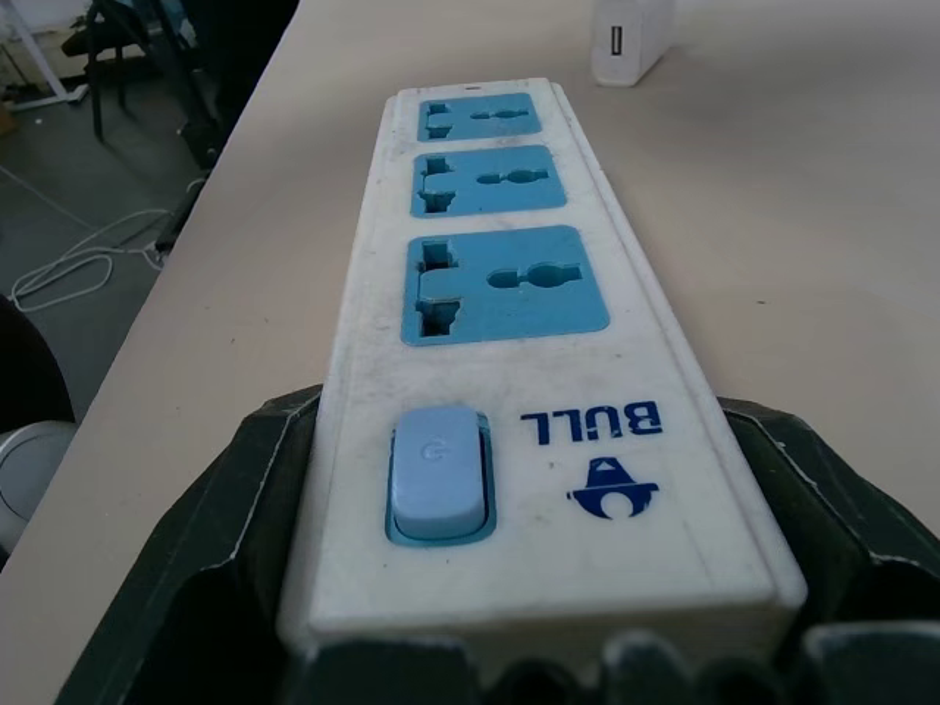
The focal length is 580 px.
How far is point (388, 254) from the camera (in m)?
0.11
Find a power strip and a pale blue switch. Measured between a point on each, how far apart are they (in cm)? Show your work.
Power strip: at (533, 488), depth ≈ 6.7 cm
Pale blue switch: at (438, 491), depth ≈ 6.4 cm
Gap in the image plane ≈ 1.1 cm
Depth gap = 6.7 - 6.4 = 0.3 cm
Total distance = √(gap in the image plane² + depth gap²) = √(1.1² + 0.3²) = 1.1 cm
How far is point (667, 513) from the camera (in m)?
0.06
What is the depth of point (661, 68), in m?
0.27
